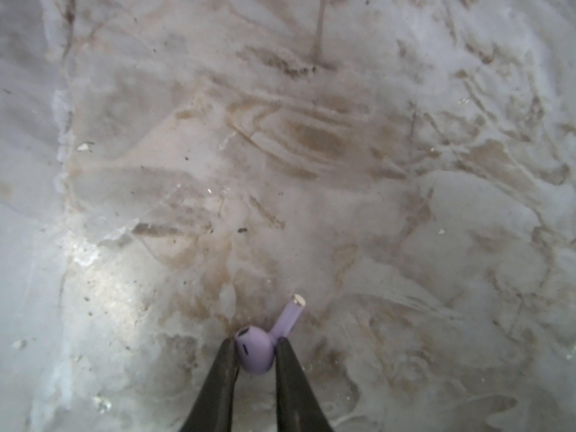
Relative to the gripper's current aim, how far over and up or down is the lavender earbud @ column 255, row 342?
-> 1 millimetre right; 4 millimetres up
